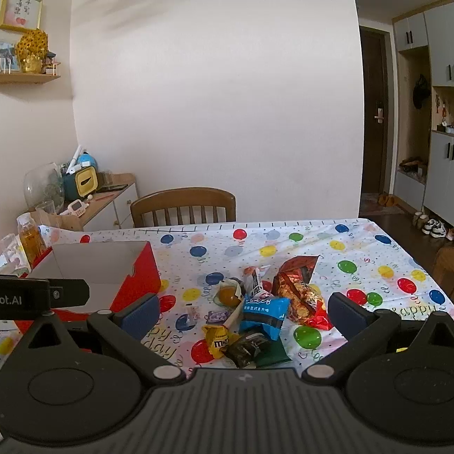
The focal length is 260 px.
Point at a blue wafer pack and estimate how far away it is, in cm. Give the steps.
Location: (267, 313)
Opposite edges: (242, 309), (283, 320)
Size in pixels = √((283 - 242)² + (320 - 309)²) = 42 px
Actual size ≈ 6.5 cm
Distance = focal length × actual size / size in pixels = 260 × 6.5 / 42 = 40.2 cm
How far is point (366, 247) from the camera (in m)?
0.609
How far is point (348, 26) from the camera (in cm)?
96.3
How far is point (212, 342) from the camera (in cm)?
36.4
